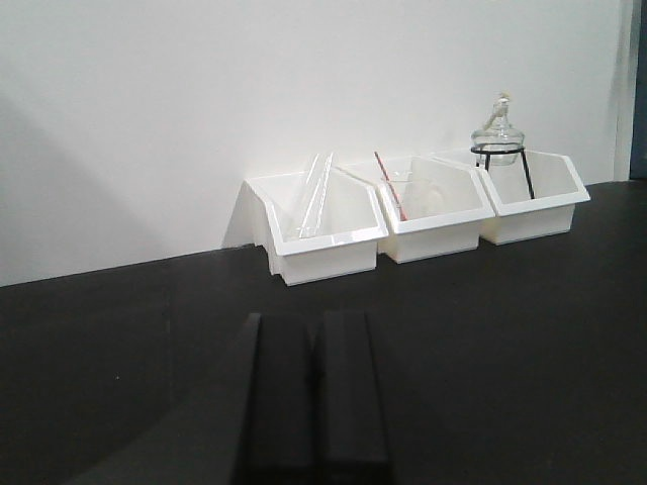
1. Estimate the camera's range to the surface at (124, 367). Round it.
Approximately 50 cm
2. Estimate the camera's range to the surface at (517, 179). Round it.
Approximately 83 cm
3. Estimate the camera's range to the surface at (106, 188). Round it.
Approximately 76 cm
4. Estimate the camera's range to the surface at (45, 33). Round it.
Approximately 69 cm
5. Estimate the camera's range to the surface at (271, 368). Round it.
Approximately 9 cm
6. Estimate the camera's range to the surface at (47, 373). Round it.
Approximately 50 cm
